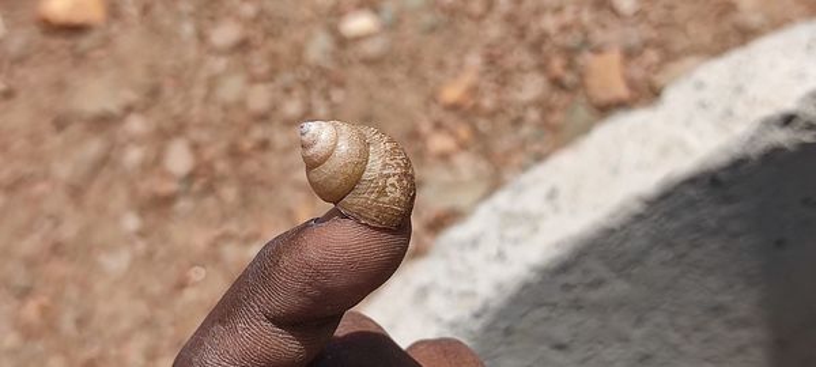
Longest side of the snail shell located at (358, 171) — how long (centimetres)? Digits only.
2.3

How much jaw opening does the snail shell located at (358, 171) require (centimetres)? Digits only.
1.4

